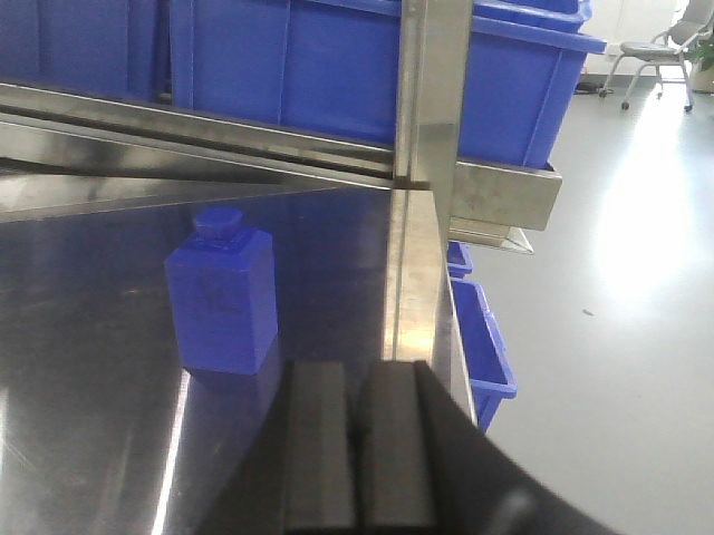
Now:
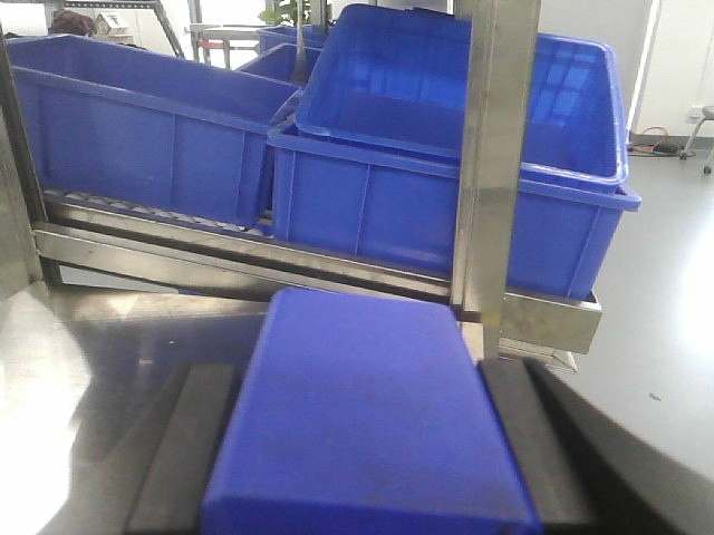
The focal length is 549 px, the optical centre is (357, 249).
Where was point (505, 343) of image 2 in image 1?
[455, 225]
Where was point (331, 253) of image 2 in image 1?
[248, 122]
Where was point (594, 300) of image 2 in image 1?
[551, 169]
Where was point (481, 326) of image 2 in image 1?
[431, 192]
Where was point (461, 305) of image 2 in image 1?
[407, 176]
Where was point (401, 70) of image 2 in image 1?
out of view
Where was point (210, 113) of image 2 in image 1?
out of view
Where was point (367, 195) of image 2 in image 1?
[289, 45]
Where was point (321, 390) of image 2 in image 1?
out of view
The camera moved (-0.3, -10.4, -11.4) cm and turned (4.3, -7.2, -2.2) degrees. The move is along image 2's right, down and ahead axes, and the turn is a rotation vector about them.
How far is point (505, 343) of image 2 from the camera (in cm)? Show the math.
In image 1: (455, 225)
Lens distortion: small
Without the rotation = (455, 225) rotated by (-4.3, 7.2, 2.2) degrees = (528, 271)
Parallax in y = 271 − 343 = -72 px
Pixels from centre = 271 − 249 = 22 px
Depth = (focal length × move down − pixels from centre × move ahead) ÷ parallax = (549 × (-10.4) − 22 × (-11.4)) ÷ (-72) = (-5709.6 − (-250.8)) ÷ (-72) = -5458.8 ÷ (-72) = 75.8 cm
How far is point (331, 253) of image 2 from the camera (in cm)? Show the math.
In image 1: (248, 122)
Lens distortion: small
Without the rotation = (248, 122) rotated by (-4.3, 7.2, 2.2) degrees = (323, 164)
Parallax in y = 164 − 253 = -89 px
Pixels from centre = 164 − 249 = -85 px
Depth = (focal length × move down − pixels from centre × move ahead) ÷ parallax = (549 × (-10.4) − (-85) × (-11.4)) ÷ (-89) = (-5709.6 − 969) ÷ (-89) = -6678.6 ÷ (-89) = 75.0 cm
